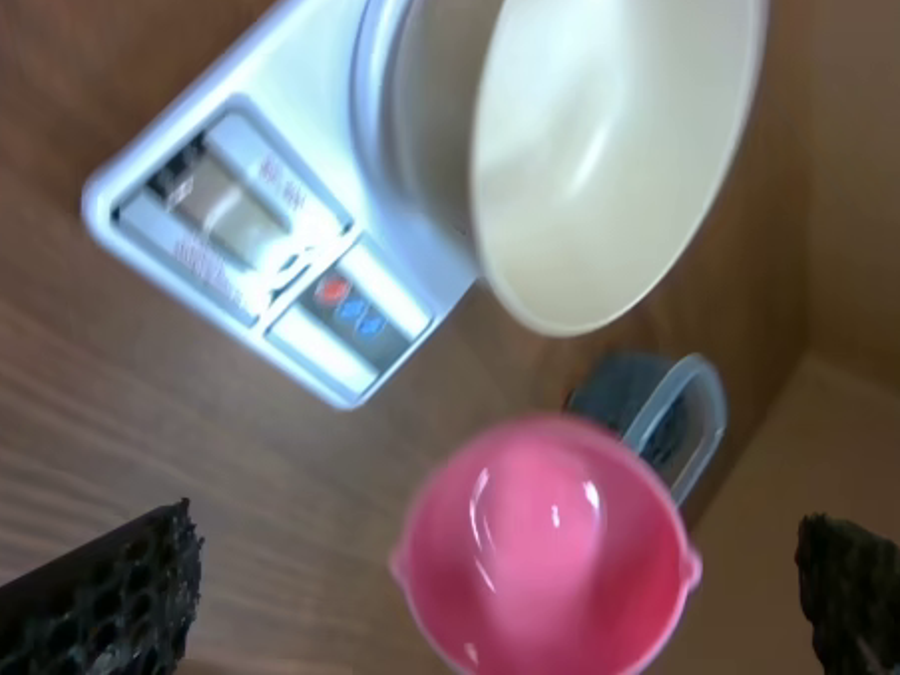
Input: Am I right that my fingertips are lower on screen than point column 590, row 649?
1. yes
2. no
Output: 2. no
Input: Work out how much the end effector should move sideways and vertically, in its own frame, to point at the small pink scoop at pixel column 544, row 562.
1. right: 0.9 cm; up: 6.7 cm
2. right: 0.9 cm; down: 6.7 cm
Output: 2. right: 0.9 cm; down: 6.7 cm
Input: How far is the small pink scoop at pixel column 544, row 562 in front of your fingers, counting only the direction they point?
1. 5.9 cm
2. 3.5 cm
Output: 1. 5.9 cm
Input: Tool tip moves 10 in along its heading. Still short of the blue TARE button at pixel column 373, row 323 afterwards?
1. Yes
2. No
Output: 2. No
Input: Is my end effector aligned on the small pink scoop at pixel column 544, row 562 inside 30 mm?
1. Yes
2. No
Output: 2. No
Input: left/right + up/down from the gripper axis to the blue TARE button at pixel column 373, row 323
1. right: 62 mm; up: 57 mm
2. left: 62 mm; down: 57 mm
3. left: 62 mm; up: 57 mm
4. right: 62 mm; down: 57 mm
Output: 2. left: 62 mm; down: 57 mm
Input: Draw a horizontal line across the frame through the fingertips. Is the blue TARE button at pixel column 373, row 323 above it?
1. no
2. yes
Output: 2. yes
